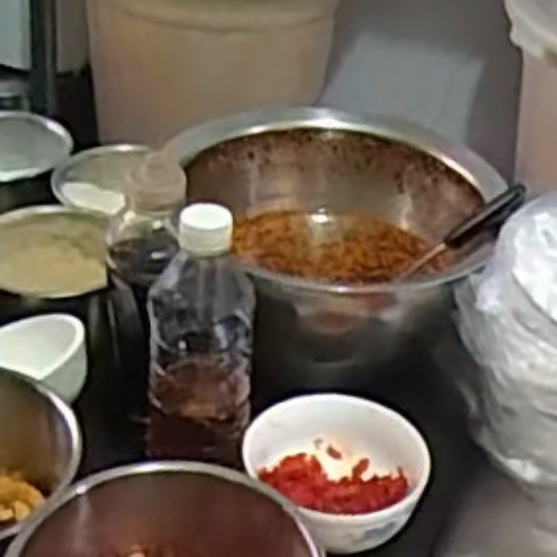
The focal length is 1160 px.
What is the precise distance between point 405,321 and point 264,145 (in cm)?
23.5

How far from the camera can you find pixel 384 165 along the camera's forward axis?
3.344ft

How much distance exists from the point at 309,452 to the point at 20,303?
0.243m

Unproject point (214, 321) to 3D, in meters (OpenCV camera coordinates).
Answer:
(-0.041, 0.027, 0.746)

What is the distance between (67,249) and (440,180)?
32.0cm

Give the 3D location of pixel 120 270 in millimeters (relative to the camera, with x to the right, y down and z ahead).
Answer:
(-105, -5, 783)

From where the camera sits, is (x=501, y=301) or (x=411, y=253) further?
(x=411, y=253)

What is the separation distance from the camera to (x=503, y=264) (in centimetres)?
78.8

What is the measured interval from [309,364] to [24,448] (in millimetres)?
215

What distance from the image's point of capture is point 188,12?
5.714 feet

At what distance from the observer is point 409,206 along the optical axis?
3.312 feet

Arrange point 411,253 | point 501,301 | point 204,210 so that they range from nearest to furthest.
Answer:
point 204,210 → point 501,301 → point 411,253

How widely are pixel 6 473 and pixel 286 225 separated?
332mm

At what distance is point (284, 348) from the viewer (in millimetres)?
868

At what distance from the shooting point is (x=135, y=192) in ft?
2.504

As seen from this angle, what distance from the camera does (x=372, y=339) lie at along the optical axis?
868 mm

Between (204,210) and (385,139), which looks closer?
(204,210)

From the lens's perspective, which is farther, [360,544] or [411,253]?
[411,253]

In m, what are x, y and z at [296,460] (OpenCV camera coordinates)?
(0.013, 0.129, 0.824)

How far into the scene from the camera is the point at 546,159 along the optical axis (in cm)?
157.2

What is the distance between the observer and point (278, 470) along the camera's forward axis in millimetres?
794

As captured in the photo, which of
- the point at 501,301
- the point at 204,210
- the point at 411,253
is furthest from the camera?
the point at 411,253

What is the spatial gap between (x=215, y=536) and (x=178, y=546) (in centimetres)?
2.5
